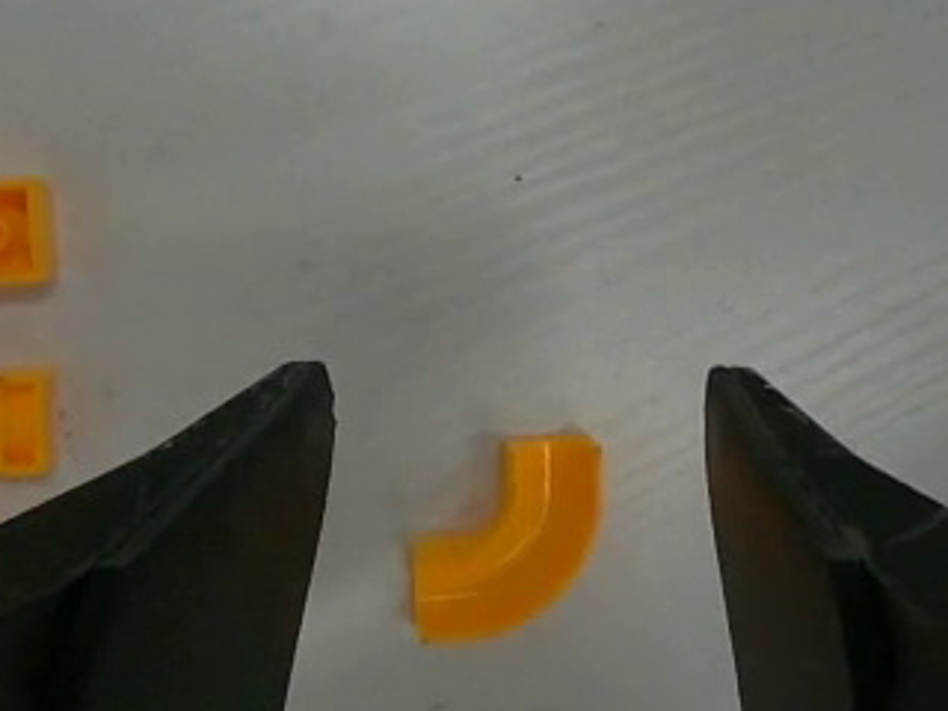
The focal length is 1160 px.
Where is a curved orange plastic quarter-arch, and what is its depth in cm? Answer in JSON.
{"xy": [484, 585], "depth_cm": 19.6}
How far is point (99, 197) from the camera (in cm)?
18.6
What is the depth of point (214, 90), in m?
0.188
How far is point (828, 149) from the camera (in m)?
0.211
